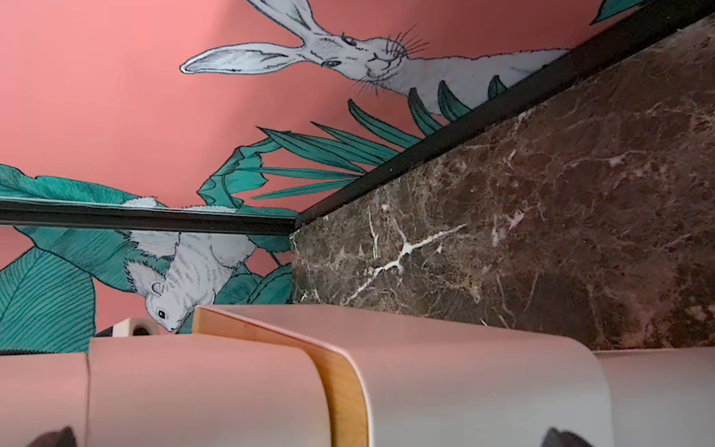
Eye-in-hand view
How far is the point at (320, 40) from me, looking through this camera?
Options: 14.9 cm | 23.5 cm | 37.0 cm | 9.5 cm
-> 37.0 cm
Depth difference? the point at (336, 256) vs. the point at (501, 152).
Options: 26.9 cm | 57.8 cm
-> 26.9 cm
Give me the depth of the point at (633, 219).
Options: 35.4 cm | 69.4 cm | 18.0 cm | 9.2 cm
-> 35.4 cm
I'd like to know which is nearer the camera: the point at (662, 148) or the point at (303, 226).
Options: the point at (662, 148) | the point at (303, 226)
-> the point at (662, 148)
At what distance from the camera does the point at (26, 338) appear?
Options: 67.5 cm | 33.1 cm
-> 67.5 cm
